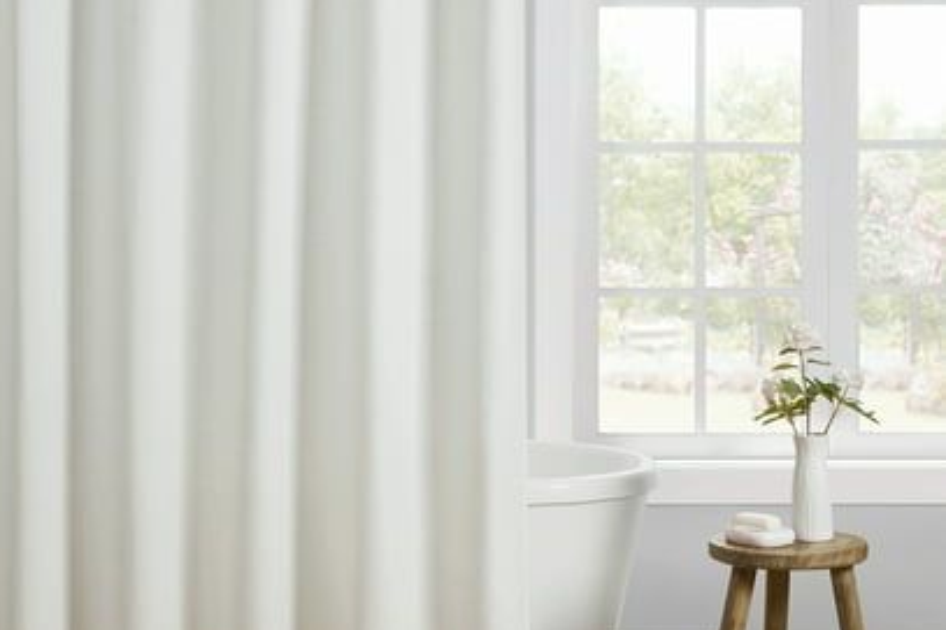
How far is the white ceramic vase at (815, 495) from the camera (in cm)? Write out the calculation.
Opposite edges: (813, 434), (812, 542)
Real size ≈ 22.1 cm
Size in the image = √((813 − 812)² + (542 − 434)²) = 108 px
Focal length ≈ 1730 px
Distance from the camera = focal length × real size ÷ size in the image = 1730 × 22.1 ÷ 108 = 354.0 cm
